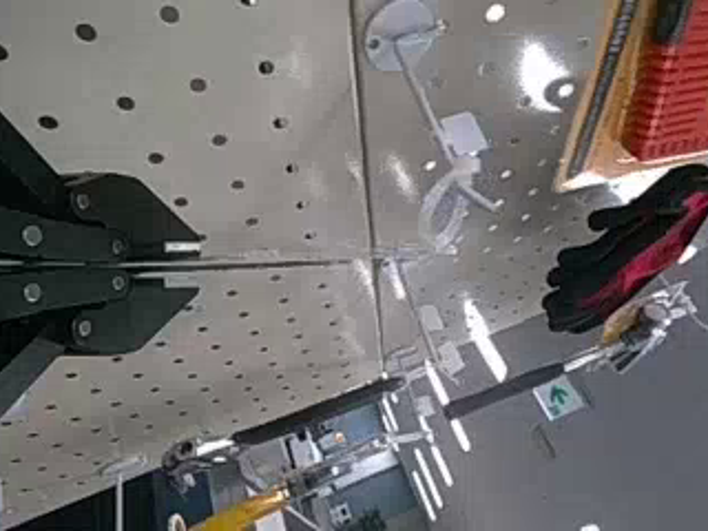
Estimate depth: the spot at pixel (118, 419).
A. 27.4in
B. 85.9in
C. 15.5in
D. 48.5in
C.

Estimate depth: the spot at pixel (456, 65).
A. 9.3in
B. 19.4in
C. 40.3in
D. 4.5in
A.

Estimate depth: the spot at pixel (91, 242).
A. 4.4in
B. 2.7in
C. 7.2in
A.

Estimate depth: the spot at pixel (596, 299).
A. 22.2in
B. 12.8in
B.

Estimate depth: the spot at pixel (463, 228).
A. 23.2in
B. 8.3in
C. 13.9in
C.

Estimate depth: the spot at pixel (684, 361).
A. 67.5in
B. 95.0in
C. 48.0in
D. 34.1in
A.

